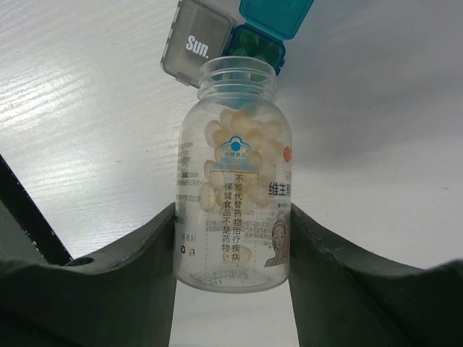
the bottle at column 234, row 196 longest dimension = 0.093 m.
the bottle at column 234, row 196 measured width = 0.047 m.
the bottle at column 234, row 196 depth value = 0.104 m.
